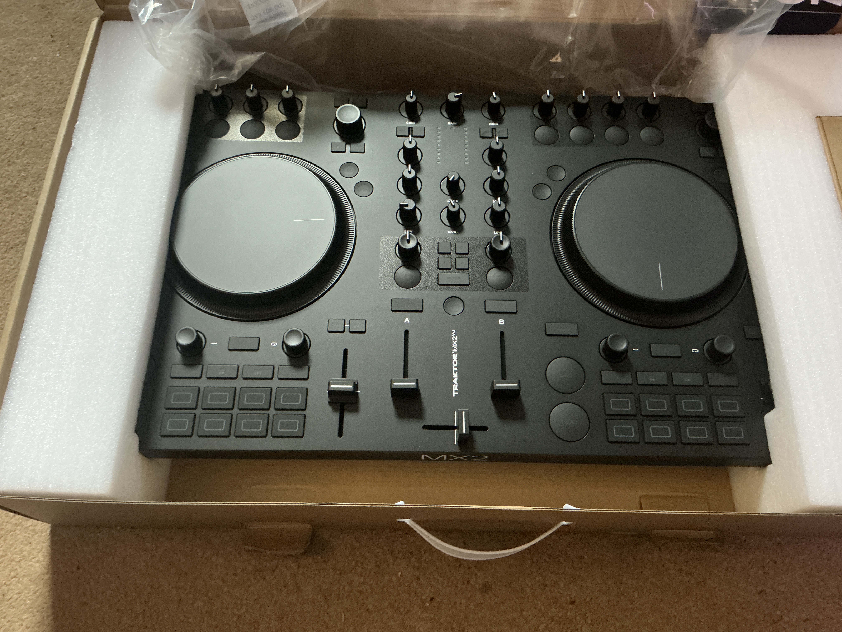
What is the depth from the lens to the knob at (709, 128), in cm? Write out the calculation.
Edge pixels: (711, 110), (711, 142)
Real size across the view ≈ 2.6 cm
Size in the image = 142 − 110 = 32 px
Focal length ≈ 680 px
Depth = focal length × real size ÷ size in the image = 680 × 2.6 ÷ 32 = 55.2 cm
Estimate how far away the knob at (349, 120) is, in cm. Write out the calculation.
Edge pixels: (347, 104), (347, 140)
Real size across the view ≈ 2.9 cm
Size in the image = 140 − 104 = 36 px
Depth = focal length × real size ÷ size in the image = 680 × 2.9 ÷ 36 = 54.8 cm
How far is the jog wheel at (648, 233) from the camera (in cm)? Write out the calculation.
Edge pixels: (551, 240), (740, 241)
Real size across the view ≈ 13.7 cm
Size in the image = √((740 − 551)² + (241 − 240)²) = 189 px
Depth = focal length × real size ÷ size in the image = 680 × 13.7 ÷ 189 = 49.3 cm
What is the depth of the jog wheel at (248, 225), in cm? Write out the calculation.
Edge pixels: (171, 236), (355, 236)
Real size across the view ≈ 13.7 cm
Size in the image = 355 − 171 = 184 px
Depth = focal length × real size ÷ size in the image = 680 × 13.7 ÷ 184 = 50.6 cm
